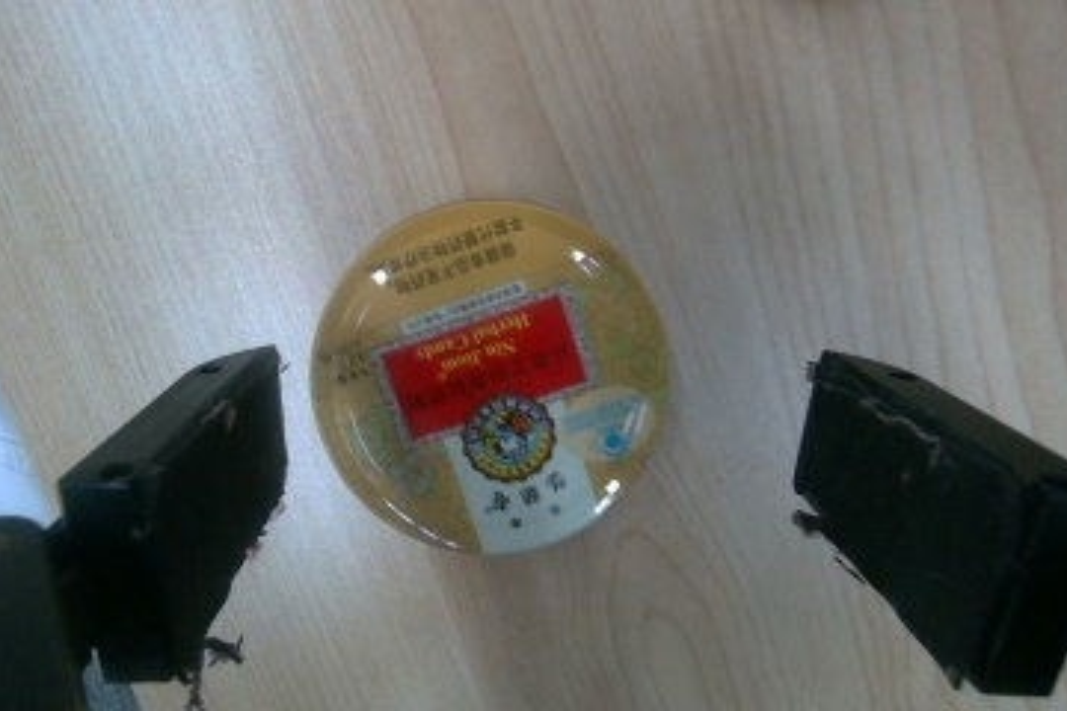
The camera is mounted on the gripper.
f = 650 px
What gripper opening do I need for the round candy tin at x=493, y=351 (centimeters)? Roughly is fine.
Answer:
Around 7 centimeters across.
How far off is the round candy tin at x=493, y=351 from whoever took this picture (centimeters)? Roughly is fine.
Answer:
It's roughly 13 centimeters from the lens.
